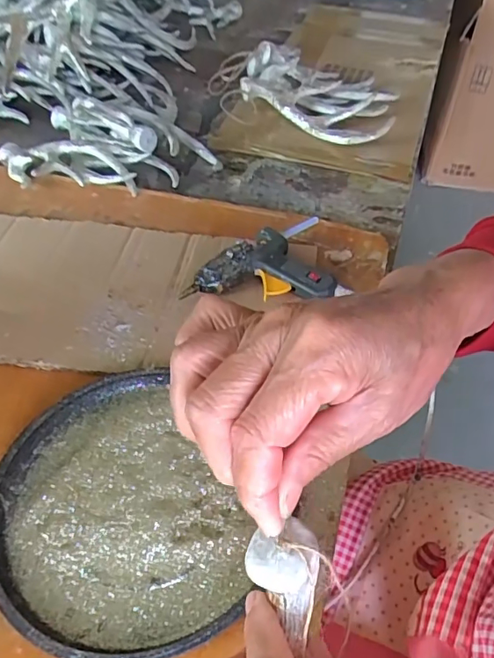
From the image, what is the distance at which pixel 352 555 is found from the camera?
1.503ft

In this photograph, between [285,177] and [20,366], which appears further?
[285,177]

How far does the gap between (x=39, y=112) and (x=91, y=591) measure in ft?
2.372

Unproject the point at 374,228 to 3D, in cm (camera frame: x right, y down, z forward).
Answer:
(16.4, -12.3, 63.8)

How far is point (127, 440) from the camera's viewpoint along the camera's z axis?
16.48 inches

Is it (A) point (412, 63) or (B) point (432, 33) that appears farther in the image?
(B) point (432, 33)

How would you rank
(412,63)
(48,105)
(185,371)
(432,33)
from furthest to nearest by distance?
1. (432,33)
2. (412,63)
3. (48,105)
4. (185,371)

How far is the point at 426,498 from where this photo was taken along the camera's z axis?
0.458 metres

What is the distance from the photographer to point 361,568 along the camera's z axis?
0.447 meters

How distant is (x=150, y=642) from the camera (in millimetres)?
315

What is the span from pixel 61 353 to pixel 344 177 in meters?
0.456

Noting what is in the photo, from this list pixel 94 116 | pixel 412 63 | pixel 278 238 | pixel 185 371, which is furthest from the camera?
pixel 412 63

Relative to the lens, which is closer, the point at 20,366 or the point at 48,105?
the point at 20,366

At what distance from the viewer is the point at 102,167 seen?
0.711m

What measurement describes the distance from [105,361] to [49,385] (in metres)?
0.054

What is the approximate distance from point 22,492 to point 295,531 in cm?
28.2

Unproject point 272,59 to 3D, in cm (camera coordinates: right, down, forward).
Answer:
(4.4, -41.7, 83.9)

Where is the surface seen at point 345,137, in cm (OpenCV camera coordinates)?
(15.1, -28.2, 77.6)

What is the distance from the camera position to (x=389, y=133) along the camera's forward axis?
780 mm

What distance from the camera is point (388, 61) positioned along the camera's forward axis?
999 mm

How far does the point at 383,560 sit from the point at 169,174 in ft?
1.854

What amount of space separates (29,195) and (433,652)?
671mm

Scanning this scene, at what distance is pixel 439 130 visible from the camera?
5.651 ft
